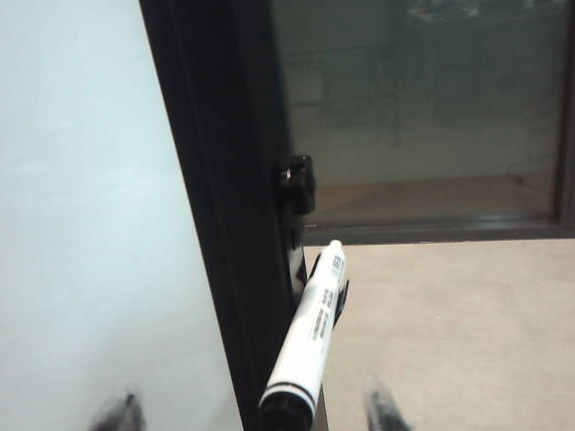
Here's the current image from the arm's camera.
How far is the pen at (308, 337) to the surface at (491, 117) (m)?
Roughly 1.79 m
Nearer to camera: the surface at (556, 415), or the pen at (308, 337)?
The pen at (308, 337)
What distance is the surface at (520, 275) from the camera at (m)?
Roughly 1.66 m
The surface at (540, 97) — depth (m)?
Roughly 1.66 m
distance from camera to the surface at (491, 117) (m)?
Roughly 1.71 m
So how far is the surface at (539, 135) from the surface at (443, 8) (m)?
Roughly 0.60 m
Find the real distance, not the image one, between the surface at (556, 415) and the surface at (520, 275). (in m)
Roughly 0.65 m
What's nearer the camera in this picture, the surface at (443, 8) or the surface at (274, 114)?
The surface at (274, 114)
